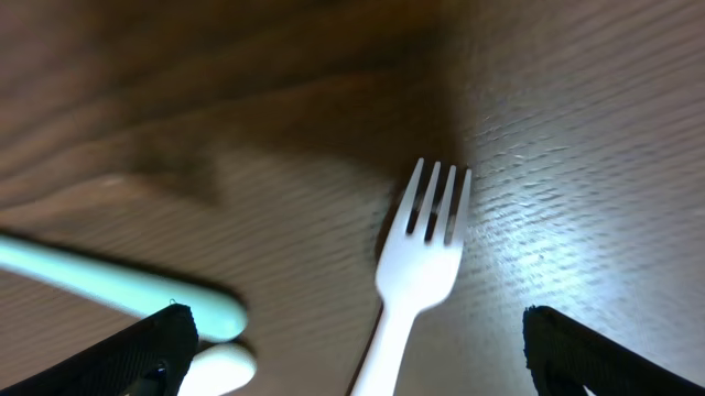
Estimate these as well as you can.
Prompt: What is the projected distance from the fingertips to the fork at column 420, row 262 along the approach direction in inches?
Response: about 1 inch

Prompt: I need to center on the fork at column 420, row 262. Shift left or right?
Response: right

